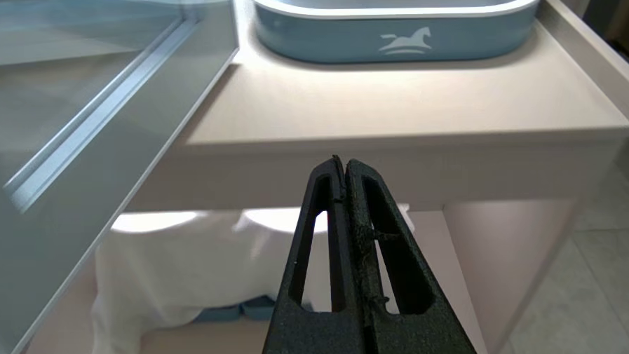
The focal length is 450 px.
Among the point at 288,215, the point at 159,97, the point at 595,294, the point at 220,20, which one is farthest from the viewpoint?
the point at 595,294

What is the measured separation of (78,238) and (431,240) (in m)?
0.788

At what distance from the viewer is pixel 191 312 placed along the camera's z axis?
2.546 feet

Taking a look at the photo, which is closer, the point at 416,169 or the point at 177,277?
the point at 416,169

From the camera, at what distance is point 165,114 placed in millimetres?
388

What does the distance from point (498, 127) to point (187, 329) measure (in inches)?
24.84

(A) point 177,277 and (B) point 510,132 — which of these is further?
(A) point 177,277

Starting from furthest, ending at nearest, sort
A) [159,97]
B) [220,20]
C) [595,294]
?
[595,294] > [220,20] > [159,97]

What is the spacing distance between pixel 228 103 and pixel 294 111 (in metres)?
0.068

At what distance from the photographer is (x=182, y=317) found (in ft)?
2.547

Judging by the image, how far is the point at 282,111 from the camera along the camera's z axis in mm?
452

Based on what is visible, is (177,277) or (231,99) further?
(177,277)

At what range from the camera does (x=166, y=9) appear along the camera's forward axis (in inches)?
18.24

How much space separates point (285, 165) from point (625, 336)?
4.117 feet

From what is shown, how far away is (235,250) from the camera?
0.693 meters

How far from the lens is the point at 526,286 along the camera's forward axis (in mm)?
633

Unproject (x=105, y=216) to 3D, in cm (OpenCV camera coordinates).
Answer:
(-14.1, 2.7, 30.3)

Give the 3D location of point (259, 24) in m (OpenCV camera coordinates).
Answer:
(-0.064, -0.175, 0.532)

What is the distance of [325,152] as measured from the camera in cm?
43.0

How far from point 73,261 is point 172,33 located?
246 mm

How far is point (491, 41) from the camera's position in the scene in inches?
19.96

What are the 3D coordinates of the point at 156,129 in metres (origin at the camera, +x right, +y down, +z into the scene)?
(-0.130, -0.039, 0.375)

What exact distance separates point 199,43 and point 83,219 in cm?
23.1
